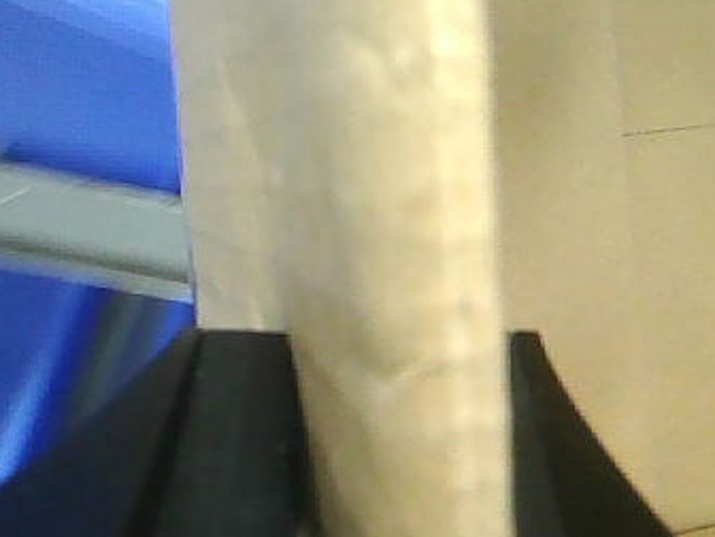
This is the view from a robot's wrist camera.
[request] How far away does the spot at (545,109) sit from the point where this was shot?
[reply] approx. 31 cm
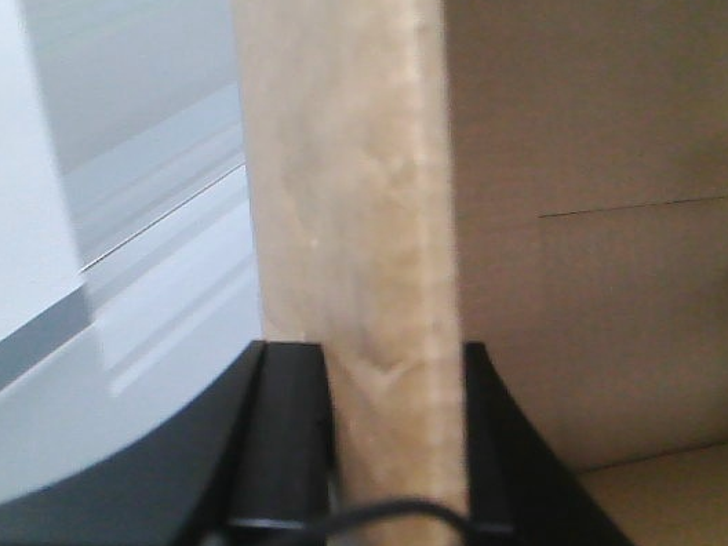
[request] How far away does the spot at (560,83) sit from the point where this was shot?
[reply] approx. 34 cm
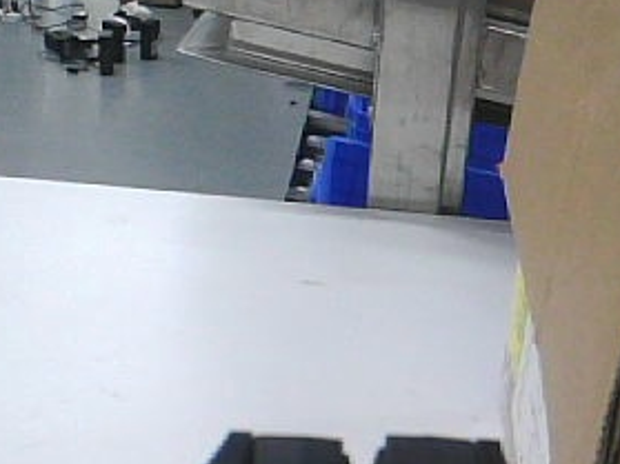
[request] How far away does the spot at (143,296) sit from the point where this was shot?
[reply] approx. 60 cm
